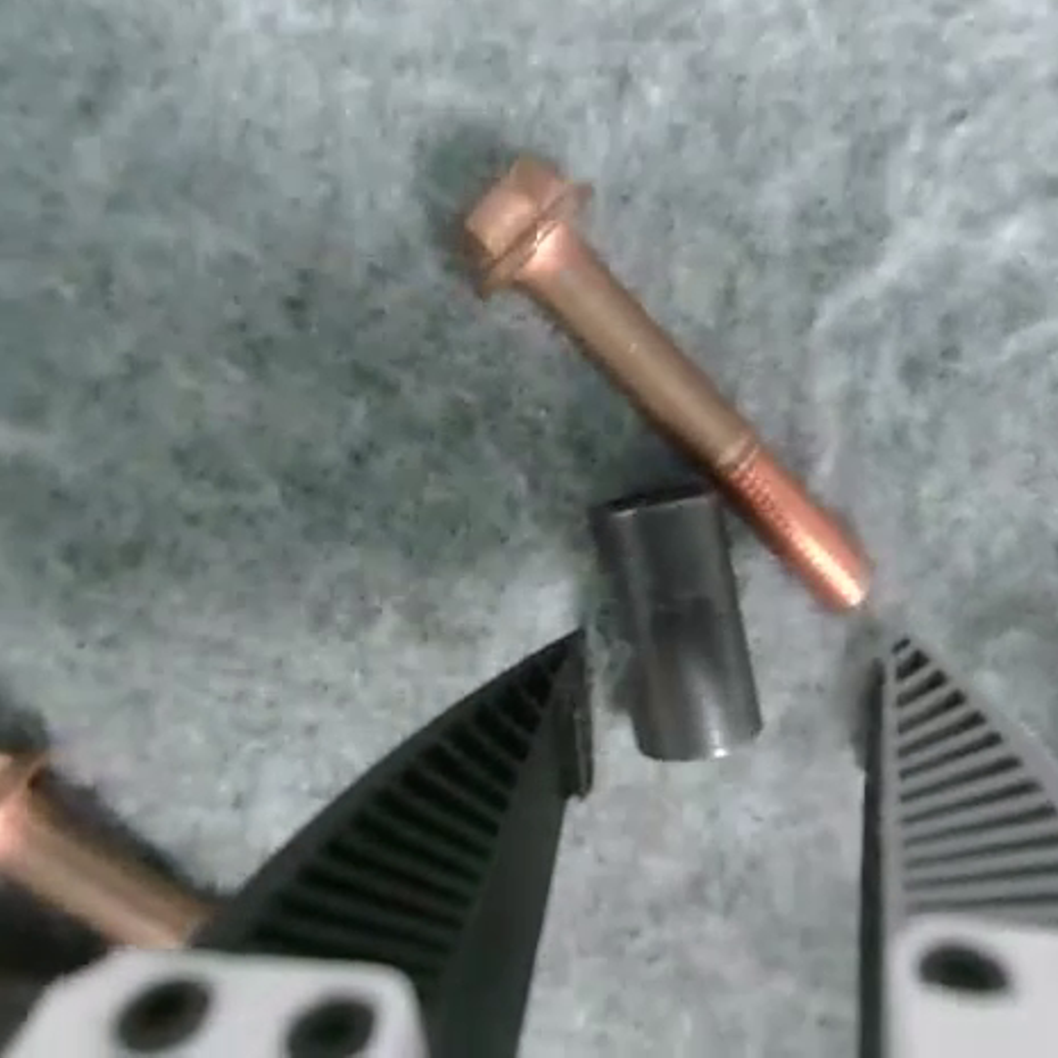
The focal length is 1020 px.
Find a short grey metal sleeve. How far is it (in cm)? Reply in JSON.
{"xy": [663, 540], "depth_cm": 13.3}
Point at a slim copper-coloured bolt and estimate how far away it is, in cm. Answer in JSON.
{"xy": [526, 244], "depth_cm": 12.9}
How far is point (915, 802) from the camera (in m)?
0.094
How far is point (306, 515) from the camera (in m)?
0.139
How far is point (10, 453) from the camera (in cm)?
13.4
